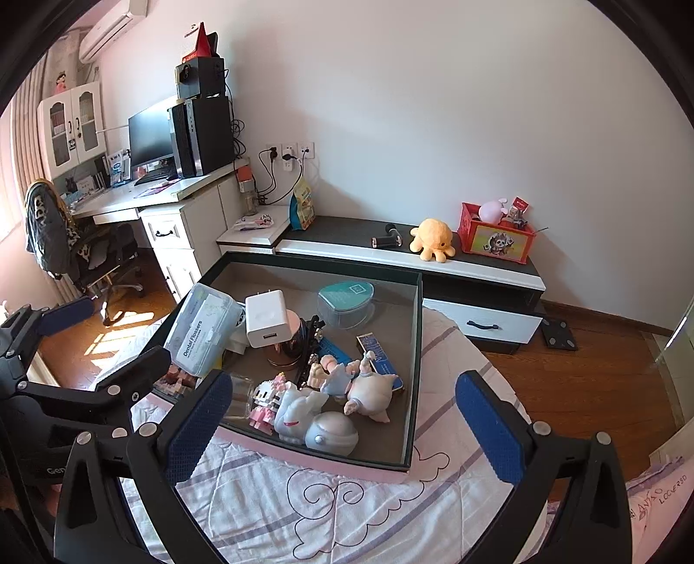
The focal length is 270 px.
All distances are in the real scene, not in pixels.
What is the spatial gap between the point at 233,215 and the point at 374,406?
1.241 metres

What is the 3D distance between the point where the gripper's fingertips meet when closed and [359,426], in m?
0.124

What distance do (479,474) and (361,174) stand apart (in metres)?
1.231

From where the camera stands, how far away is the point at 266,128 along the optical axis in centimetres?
109.2

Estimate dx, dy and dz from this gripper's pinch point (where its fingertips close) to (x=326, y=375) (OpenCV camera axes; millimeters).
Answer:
(-15, 31, 95)

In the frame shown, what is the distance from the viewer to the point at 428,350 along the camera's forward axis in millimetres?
295

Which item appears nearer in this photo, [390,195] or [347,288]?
[347,288]

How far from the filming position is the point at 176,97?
0.875m

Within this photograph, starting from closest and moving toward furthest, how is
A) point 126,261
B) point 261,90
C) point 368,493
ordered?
point 368,493 < point 261,90 < point 126,261

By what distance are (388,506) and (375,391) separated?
0.345ft

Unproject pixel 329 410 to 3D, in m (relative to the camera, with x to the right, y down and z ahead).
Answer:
(-0.011, 0.103, 0.229)

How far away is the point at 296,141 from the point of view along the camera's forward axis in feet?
3.662

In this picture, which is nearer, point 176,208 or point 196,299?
point 196,299

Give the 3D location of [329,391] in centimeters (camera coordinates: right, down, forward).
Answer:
(-1.1, 8.3, 22.4)

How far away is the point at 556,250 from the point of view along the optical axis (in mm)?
1107

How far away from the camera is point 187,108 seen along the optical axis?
76.3 cm

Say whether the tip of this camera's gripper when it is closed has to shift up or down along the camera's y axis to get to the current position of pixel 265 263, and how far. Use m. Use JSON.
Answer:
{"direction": "up", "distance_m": 0.083}

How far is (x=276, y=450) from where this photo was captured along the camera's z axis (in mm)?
185

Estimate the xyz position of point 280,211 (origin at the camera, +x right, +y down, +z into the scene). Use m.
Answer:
(-0.304, -0.424, 1.252)

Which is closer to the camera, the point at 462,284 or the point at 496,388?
the point at 496,388

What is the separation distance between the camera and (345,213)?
1312 mm

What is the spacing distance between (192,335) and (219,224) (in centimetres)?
104.6

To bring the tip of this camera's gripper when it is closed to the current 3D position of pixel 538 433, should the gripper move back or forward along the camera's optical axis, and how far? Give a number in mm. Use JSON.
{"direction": "back", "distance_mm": 68}

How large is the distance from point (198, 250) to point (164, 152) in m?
0.713

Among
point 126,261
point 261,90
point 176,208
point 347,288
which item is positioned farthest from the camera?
point 126,261

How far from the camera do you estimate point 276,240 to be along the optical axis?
1114 mm

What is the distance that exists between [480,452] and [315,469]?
15.3 cm
